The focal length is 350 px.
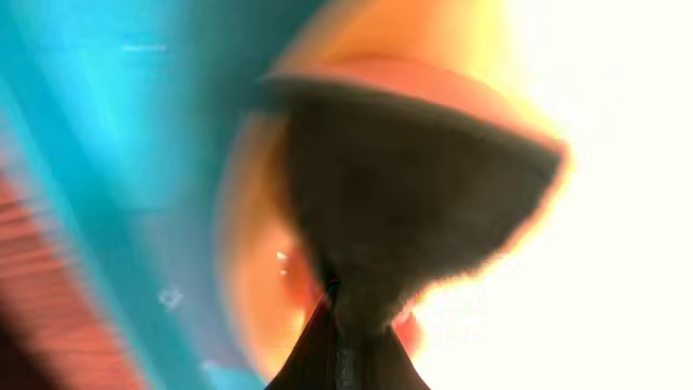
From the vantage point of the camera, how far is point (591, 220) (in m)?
0.10

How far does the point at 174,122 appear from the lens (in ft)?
0.33

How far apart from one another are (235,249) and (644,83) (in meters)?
0.12

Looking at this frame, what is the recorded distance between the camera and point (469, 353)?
12.8 cm

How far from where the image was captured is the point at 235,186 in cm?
10.6

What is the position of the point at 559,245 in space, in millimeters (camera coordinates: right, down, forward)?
(62, 15, 103)

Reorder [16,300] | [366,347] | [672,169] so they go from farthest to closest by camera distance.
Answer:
1. [16,300]
2. [672,169]
3. [366,347]

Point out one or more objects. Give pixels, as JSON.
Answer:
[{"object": "pink-edged dark sponge", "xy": [412, 185]}]

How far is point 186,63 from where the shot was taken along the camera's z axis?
3.59 inches

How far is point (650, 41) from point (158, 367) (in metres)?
0.18

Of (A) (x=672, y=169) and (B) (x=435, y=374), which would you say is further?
(B) (x=435, y=374)

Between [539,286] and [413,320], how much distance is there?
43mm

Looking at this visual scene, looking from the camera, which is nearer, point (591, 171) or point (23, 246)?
point (591, 171)

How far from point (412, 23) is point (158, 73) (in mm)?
67

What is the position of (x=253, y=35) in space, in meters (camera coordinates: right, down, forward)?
(-0.023, -0.039, 0.085)

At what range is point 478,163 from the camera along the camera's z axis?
0.09 m

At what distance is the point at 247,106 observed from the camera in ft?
0.31

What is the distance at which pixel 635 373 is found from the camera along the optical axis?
12.4cm
